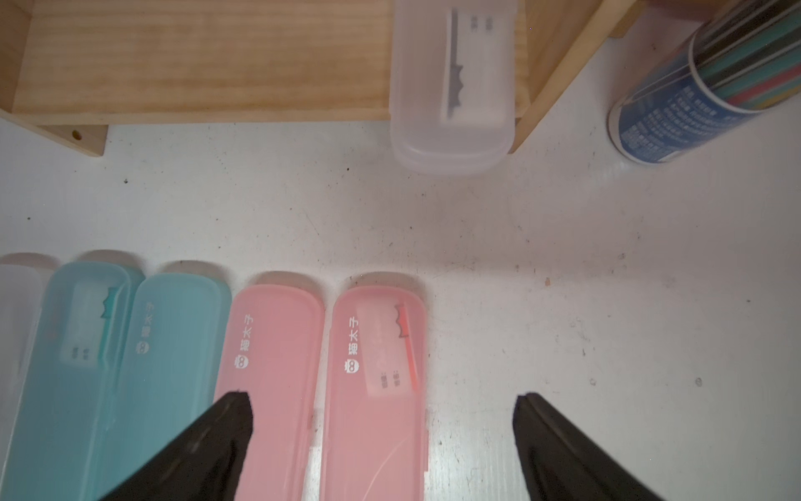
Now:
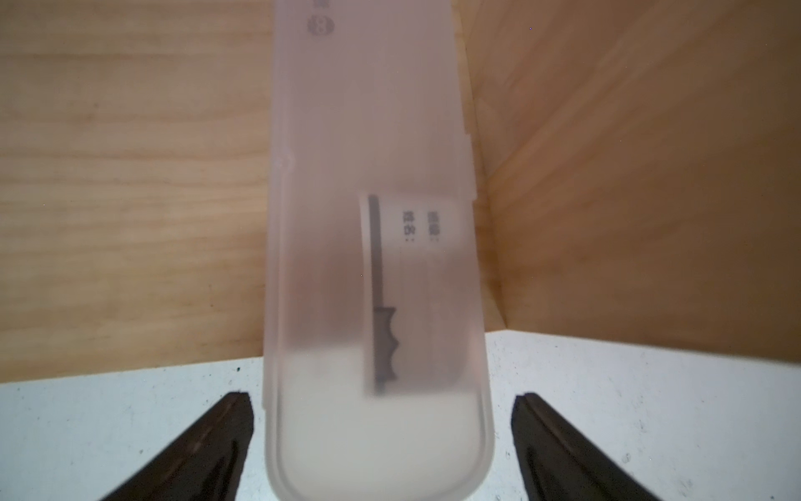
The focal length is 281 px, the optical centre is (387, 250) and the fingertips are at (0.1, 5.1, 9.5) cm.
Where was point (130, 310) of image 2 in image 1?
[315, 80]
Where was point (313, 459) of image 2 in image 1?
[415, 137]
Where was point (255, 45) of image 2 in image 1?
out of view
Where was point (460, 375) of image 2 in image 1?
[497, 106]
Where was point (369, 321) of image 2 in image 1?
[447, 72]
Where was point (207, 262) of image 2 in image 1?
[354, 57]
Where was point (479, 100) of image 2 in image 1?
out of view
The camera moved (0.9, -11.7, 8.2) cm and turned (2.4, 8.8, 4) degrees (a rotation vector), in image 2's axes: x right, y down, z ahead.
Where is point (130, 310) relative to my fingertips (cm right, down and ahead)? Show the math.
In image 1: (315, 80)
Lens distortion: small, but non-square pixels can throw off triangulation
Estimated depth ≈ 10.3 cm
Right of the camera = (x − centre x) × depth ÷ focal length = (130 − 387) × 10.3 ÷ 281 = -9.4 cm
Down from the camera = (y − centre y) × depth ÷ focal length = (310 − 250) × 10.3 ÷ 281 = 2.2 cm
Offset = (right, down, depth) − fingertips = (-9.4, 2.2, 10.3) − (0.1, 5.1, 9.5) = (-9.5, -2.9, 0.8) cm
Between the fingers? no
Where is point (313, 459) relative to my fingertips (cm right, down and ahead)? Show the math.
In image 1: (415, 137)
Lens distortion: small, but non-square pixels can throw off triangulation
Estimated depth ≈ 8.8 cm
Right of the camera ≈ -2.3 cm
Down from the camera ≈ 6.2 cm
Offset = (right, down, depth) − fingertips = (-2.3, 6.2, 8.8) − (0.1, 5.1, 9.5) = (-2.4, 1.1, -0.7) cm
Between the fingers? maybe
